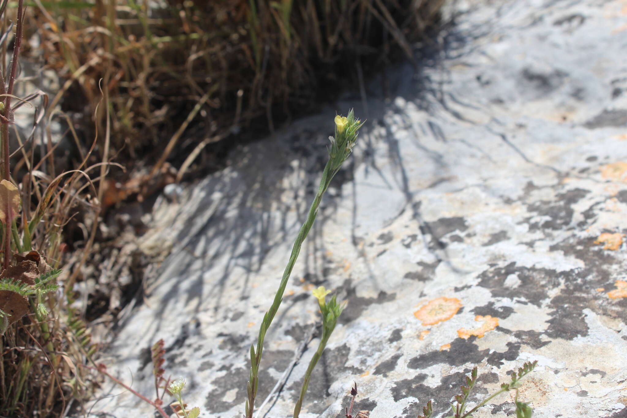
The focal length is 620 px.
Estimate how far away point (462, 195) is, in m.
0.51
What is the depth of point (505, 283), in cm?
40.1
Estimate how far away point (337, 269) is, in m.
0.48
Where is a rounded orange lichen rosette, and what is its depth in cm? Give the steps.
Pixel: (438, 310)
Edge pixels: (417, 318), (461, 302)
Apparent size = √((461 - 417)² + (318 - 302)²) = 47 px
Real size ≈ 3.0 cm
Distance = focal length · real size / apparent size = 620 · 3.0 / 47 = 39.6 cm
